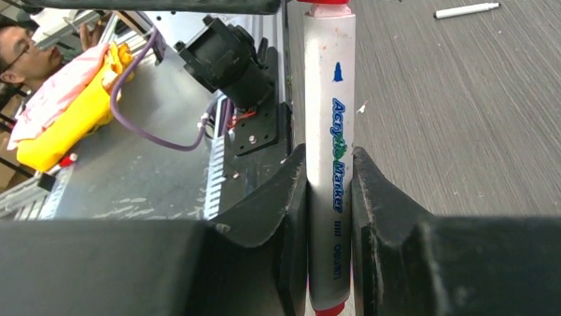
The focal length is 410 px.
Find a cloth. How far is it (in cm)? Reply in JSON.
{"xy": [49, 102], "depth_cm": 81.5}
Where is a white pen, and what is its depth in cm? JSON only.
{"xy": [483, 7], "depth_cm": 51.1}
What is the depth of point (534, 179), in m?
0.361
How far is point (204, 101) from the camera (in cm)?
68.7
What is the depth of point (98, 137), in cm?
78.2
